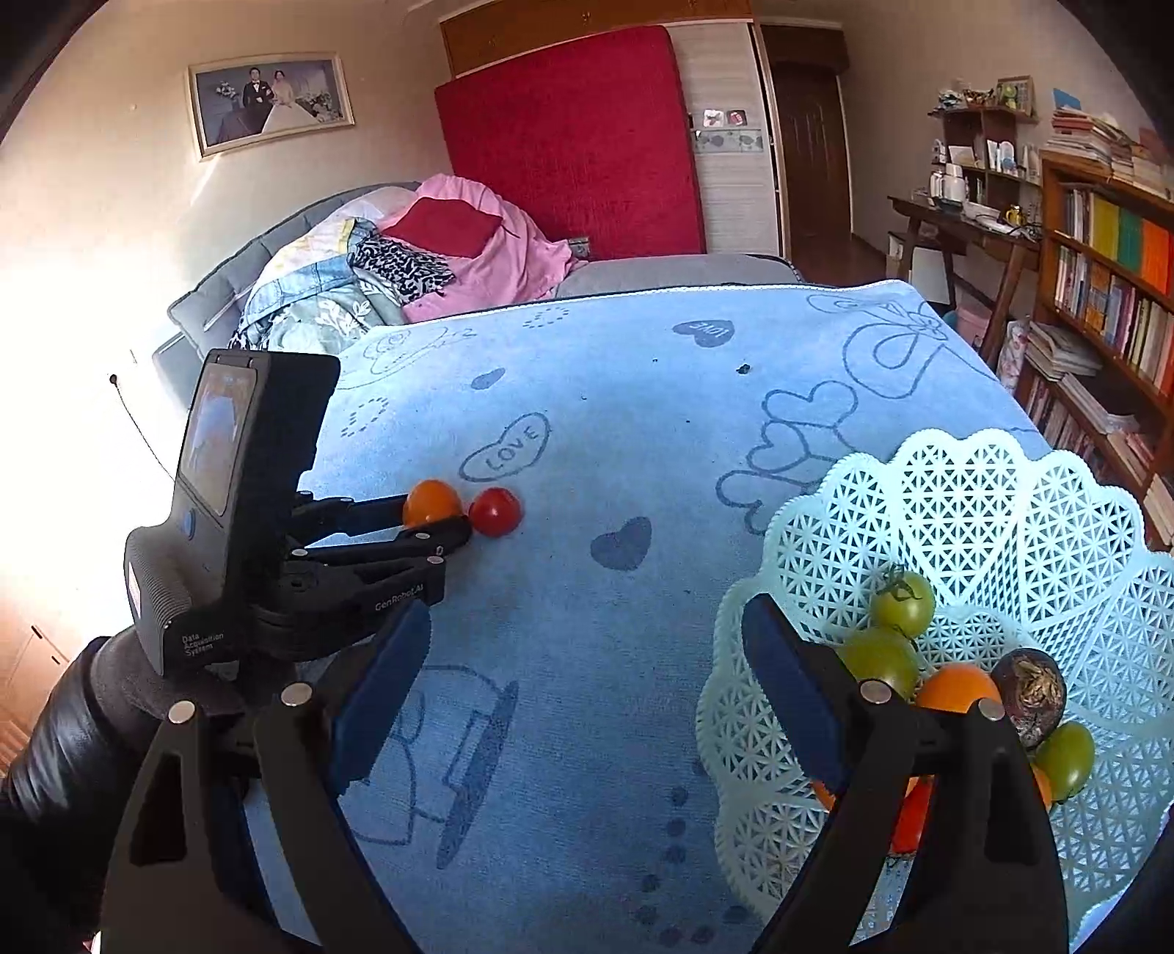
The breadth of the small red tomato at pixel column 495, row 514 is about 1.1 inches.
The z-distance from the camera to the small red tomato at pixel column 495, row 514 is 9.6 inches.
The distance of the orange fruit at pixel column 430, row 501 from the small red tomato at pixel column 495, row 514 is about 1.6 inches.
